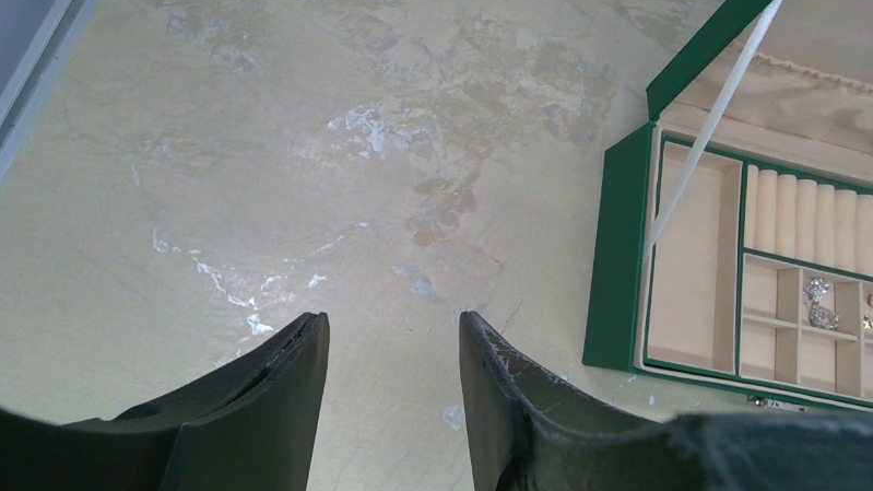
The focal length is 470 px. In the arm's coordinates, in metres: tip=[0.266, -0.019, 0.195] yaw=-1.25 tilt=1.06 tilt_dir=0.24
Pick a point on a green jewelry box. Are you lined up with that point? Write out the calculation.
Green jewelry box: pixel (732, 308)
Spot straight below the gripper: (365, 336)
Error right in the image ≈ 0.237 m
Error up in the image ≈ 0.017 m
Image right, in the arm's axes = (cos(yaw), sin(yaw)) = (cos(-1.25), sin(-1.25)) = (0.315, -0.949)
Image up, in the arm's axes = (-sin(yaw), cos(yaw)) = (0.949, 0.315)
Move = error right × image right + error up × image up = 0.237 × (0.315, -0.949) + 0.017 × (0.949, 0.315) = (0.091, -0.220) m
Target = tip + move = (0.266, -0.019) + (0.091, -0.220) = (0.357, -0.239) m
Length of the move = √(0.091² + (-0.220)²) = 0.238 m
Lined up (within 0.02 m)? 0.238 ≥ 0.02, so no
